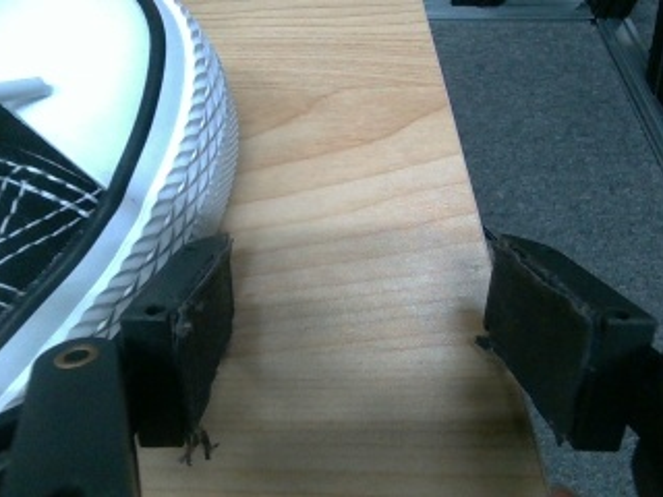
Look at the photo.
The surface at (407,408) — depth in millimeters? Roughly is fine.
Its depth is about 98mm.
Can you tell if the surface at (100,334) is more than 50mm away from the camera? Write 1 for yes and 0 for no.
1
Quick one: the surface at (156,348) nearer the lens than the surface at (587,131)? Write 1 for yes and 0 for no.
1
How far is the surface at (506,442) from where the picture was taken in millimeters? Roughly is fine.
95mm, roughly.
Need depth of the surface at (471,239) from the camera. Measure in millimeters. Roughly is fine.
It's 120mm away.
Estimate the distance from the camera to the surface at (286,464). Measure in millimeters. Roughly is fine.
I'd say 92mm.
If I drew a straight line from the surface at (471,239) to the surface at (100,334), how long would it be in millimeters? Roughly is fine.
My estimate is 90mm.
